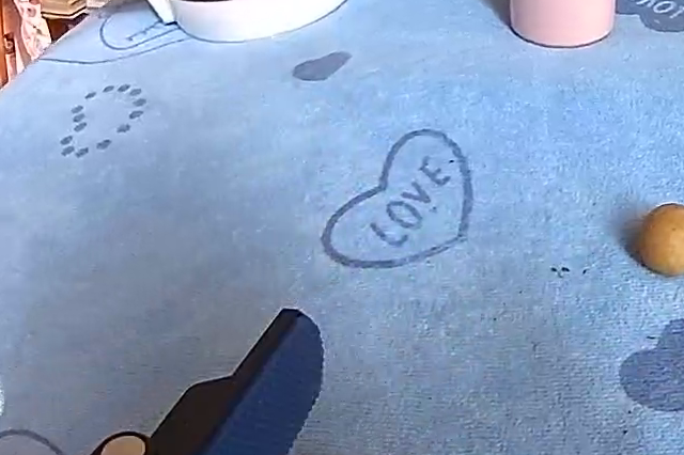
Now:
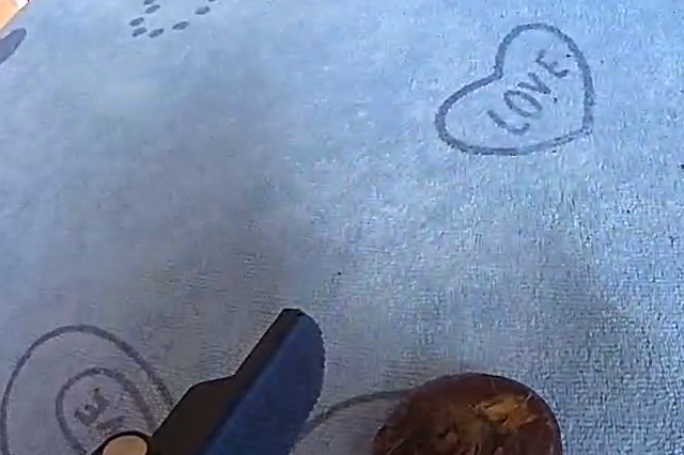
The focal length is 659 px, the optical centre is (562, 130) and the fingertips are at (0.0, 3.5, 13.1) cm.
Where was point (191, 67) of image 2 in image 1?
[113, 186]
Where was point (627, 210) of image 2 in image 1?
[493, 318]
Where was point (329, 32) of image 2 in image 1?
[233, 149]
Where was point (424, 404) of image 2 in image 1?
out of view
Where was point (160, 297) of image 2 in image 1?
[86, 407]
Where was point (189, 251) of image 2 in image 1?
[109, 365]
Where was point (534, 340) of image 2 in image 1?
[397, 446]
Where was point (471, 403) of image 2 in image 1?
out of view
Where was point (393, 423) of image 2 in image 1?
out of view
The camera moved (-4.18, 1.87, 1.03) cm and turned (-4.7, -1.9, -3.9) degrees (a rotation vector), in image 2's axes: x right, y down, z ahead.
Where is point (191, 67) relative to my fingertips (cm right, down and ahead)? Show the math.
Same point in image 1: (113, 186)
Lens distortion: too large to triangulate
Estimated depth ≈ 25.2 cm
Right of the camera ≈ -16.1 cm
Down from the camera ≈ -2.7 cm
Offset = (right, down, depth) − fingertips = (-16.1, -2.7, 25.2) − (0.0, 3.5, 13.1) = (-16.1, -6.2, 12.1) cm
Is that point where the fingertips would close? no
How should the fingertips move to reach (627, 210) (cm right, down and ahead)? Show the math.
Same point in image 1: (493, 318)
Lens distortion: small
Corrected for the turn = (493, 318) rotated by (4.7, 1.9, 3.9) degrees = (506, 256)
Disparity in x = 506 − 627 = -121 px
Pixels from centre = 506 − 562 = -56 px
Depth = (focal length × move right − pixels from centre × move ahead) ÷ disparity = (659 × (-4.18) − (-56) × 1.03) ÷ (-121) = (-2754.62 − (-57.68)) ÷ (-121) = -2696.94 ÷ (-121) = 22.3 cm
Right of the camera = (x − centre x) × depth ÷ focal length = (627 − 562) × 22.3 ÷ 659 = 2.2 cm
Down from the camera = (y − centre y) × depth ÷ focal length = (210 − 130) × 22.3 ÷ 659 = 2.7 cm
Offset = (right, down, depth) − fingertips = (2.2, 2.7, 22.3) − (0.0, 3.5, 13.1) = (2.2, -0.8, 9.2) cm
Is that point where the fingertips would close? no
